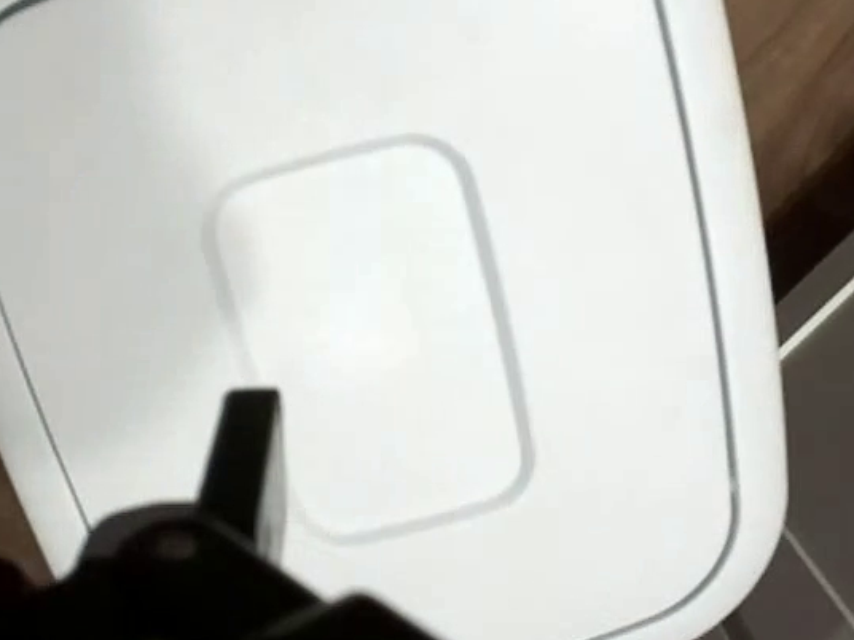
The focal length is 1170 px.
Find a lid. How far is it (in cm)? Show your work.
Position in the image: (321, 136)
Endpoints: (36, 400), (693, 200)
Apparent size = √((693 - 36)² + (400 - 200)²) = 687 px
True size ≈ 26.5 cm
Distance from the camera = focal length · true size / apparent size = 1170 · 26.5 / 687 = 45.1 cm
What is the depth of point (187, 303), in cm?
44.5
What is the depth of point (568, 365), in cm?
46.4
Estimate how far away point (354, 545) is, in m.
0.490
